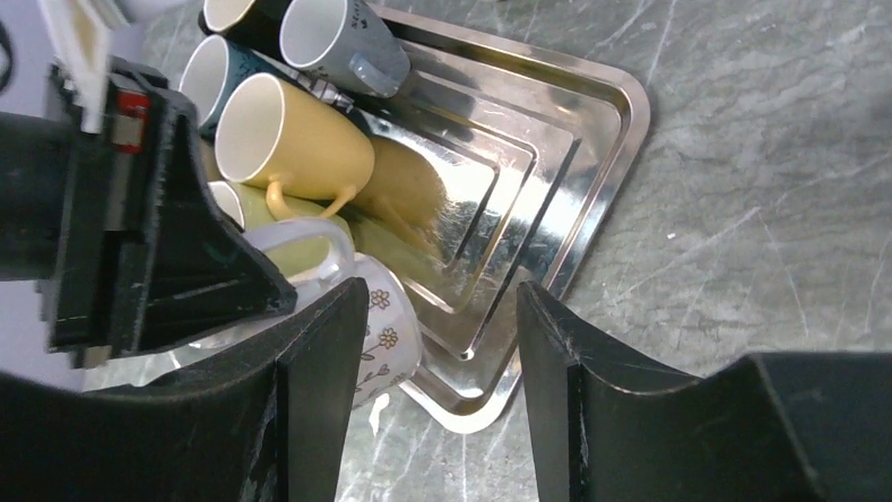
[request] If someone wants the gripper to touch the mug at (337,41), which way, left or right, should they move it in the camera's view?
[reply] Left
[request] If the gripper swept sideways toward the mug at (337,41), which of its sides, left or right, would the gripper reach last, as seen from the camera?
[reply] Left
